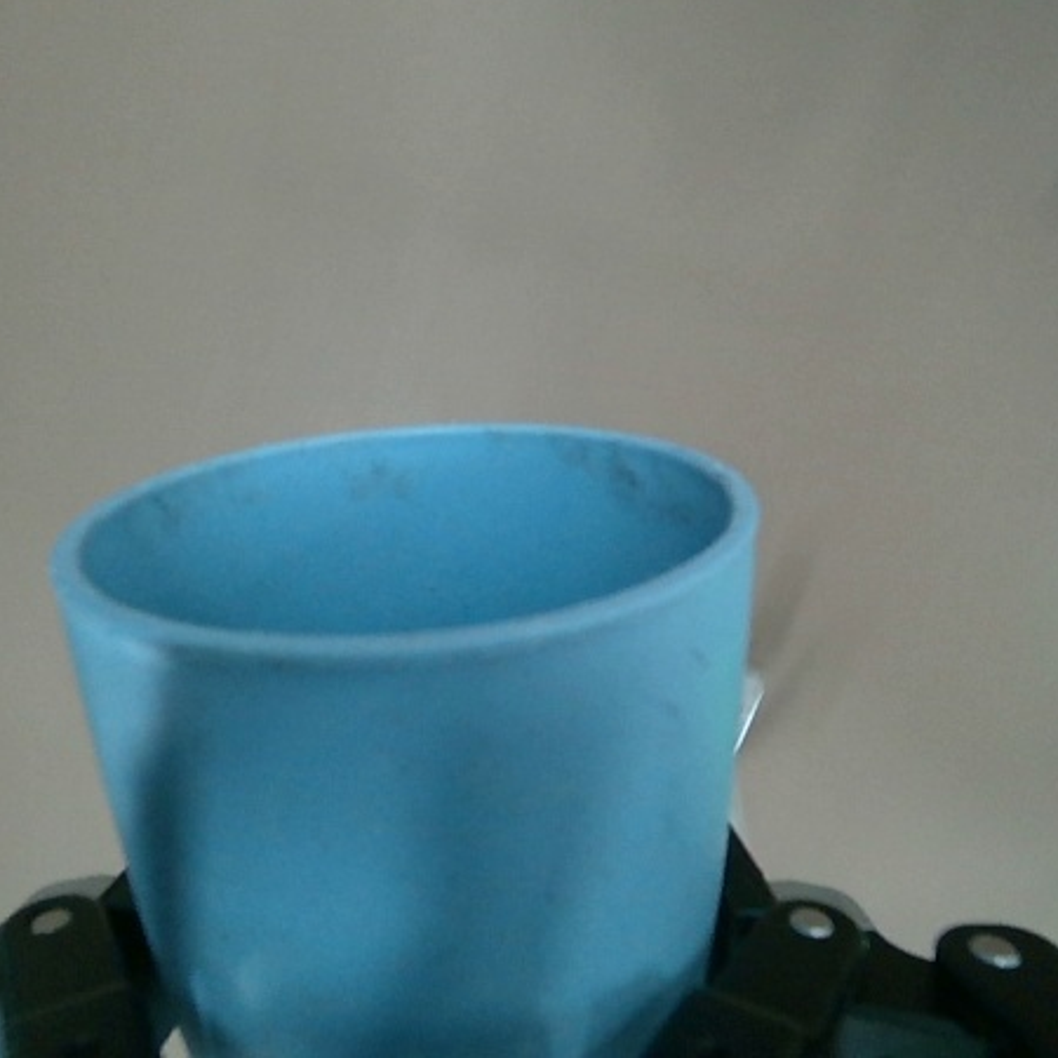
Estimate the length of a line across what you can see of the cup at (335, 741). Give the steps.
Actual span ≈ 7.3 cm
Edge pixels: (95, 741), (732, 741)
Span in pixels = 732 - 95 = 637 px
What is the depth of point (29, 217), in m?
0.46
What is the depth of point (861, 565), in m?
0.51
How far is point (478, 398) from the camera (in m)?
0.48
